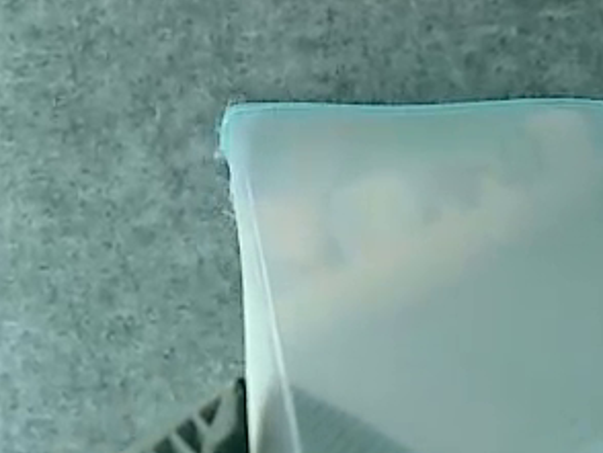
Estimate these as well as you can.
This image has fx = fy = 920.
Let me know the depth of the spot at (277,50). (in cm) about 26cm
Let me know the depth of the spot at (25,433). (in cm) about 26cm
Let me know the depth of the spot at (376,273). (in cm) about 21cm
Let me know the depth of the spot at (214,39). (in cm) about 27cm
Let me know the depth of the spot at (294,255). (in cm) about 22cm
